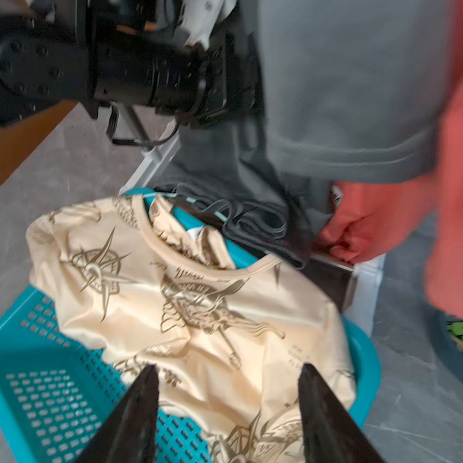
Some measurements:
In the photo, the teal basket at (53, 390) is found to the left of the gripper.
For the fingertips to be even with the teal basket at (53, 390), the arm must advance 14.9 cm.
